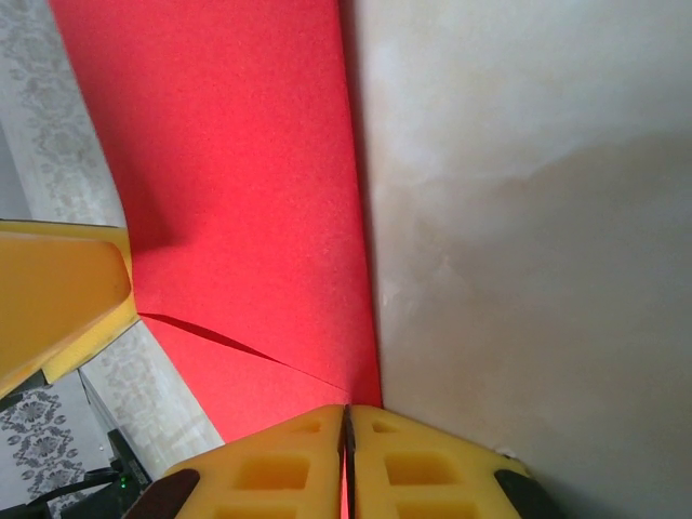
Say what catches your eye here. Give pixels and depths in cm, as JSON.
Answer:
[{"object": "red paper", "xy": [238, 195], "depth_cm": 9.1}]

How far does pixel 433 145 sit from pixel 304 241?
33mm

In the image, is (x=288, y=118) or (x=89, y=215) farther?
(x=89, y=215)

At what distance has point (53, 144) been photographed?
281 mm

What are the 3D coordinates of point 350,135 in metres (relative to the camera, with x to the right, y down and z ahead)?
(0.001, -0.020, 0.067)

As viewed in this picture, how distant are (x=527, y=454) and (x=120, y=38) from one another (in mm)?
127

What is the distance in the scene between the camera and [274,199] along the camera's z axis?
0.084 meters

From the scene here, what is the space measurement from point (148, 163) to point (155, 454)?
11.23 inches

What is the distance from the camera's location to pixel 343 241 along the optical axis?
0.075 meters

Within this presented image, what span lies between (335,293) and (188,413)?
0.159 metres

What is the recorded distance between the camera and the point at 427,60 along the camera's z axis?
0.056 metres

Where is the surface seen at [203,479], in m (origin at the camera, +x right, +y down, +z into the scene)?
(-0.021, 0.031, 0.061)

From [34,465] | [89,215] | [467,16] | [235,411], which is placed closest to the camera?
[467,16]

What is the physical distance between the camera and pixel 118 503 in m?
0.373

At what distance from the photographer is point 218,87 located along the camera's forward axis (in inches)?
3.29

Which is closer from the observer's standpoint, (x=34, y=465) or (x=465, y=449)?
(x=465, y=449)

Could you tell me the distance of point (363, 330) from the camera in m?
0.079

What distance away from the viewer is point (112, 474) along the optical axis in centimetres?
40.5
